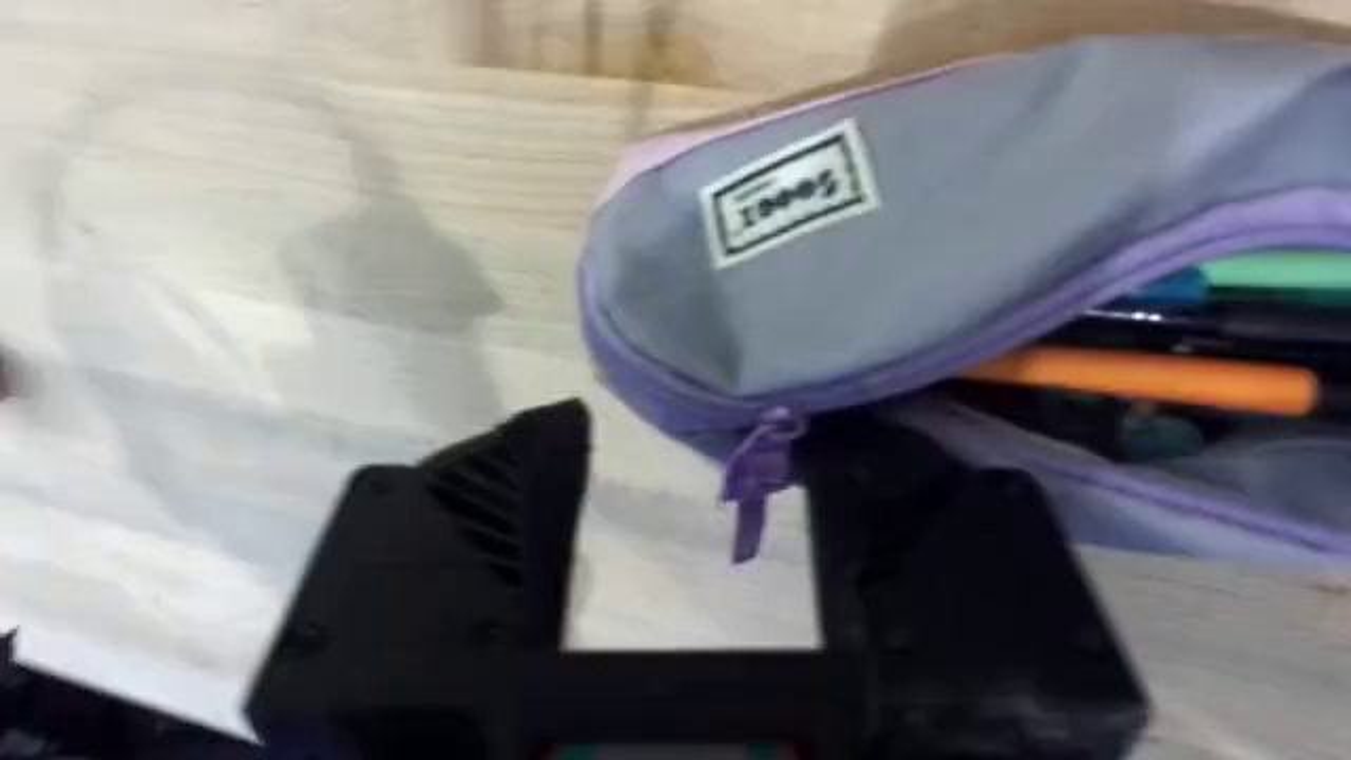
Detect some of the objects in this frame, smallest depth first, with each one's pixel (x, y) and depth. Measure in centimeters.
1. gray purple pencil case: [748, 281], 16.2 cm
2. black pen: [1238, 321], 16.3 cm
3. orange pen: [1130, 374], 16.7 cm

